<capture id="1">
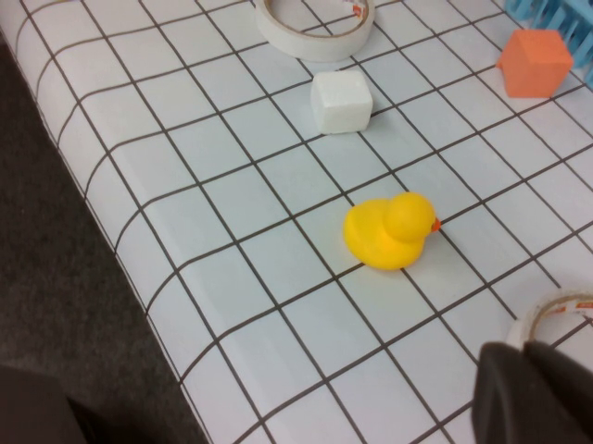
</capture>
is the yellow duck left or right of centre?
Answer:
right
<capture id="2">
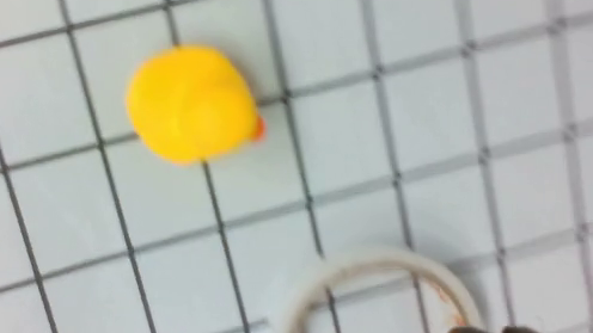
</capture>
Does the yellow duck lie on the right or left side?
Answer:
left
